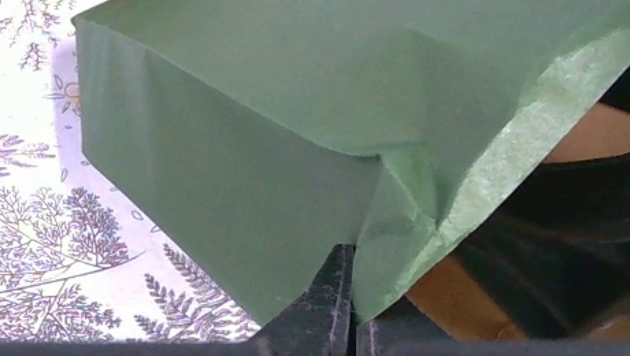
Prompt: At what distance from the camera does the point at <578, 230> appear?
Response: 119 millimeters from the camera.

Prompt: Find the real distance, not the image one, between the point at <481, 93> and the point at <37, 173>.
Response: Just about 269 millimeters.

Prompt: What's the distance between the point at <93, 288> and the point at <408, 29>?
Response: ~234 millimeters

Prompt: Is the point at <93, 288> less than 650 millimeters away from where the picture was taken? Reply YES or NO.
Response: YES

